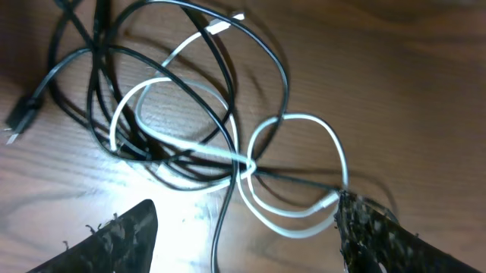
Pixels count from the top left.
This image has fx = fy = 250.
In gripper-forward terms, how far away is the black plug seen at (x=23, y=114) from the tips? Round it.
Still 11 centimetres.

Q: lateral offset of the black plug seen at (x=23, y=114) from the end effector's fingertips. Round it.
It comes to 17 centimetres left.

